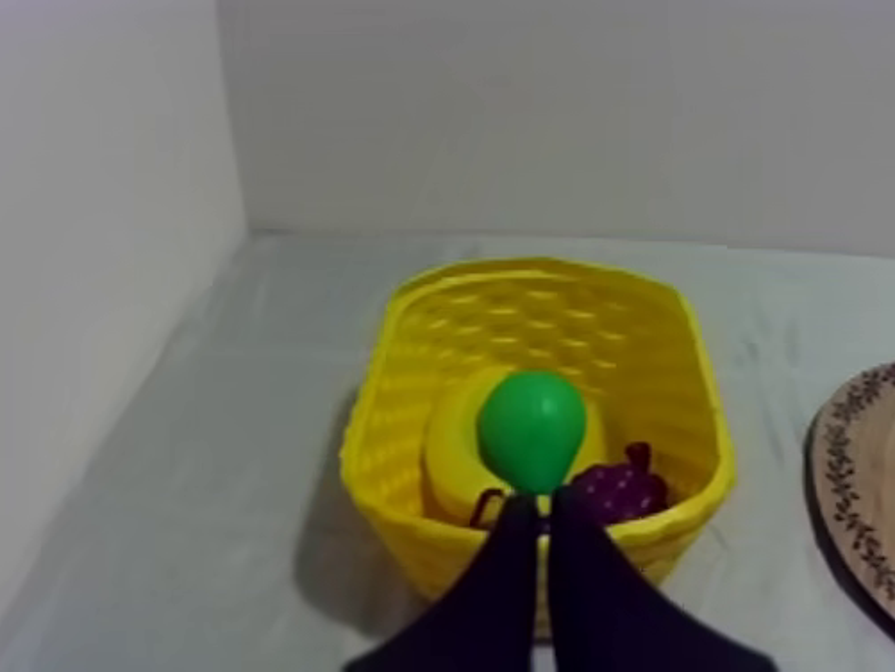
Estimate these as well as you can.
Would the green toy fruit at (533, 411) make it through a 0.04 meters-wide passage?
No
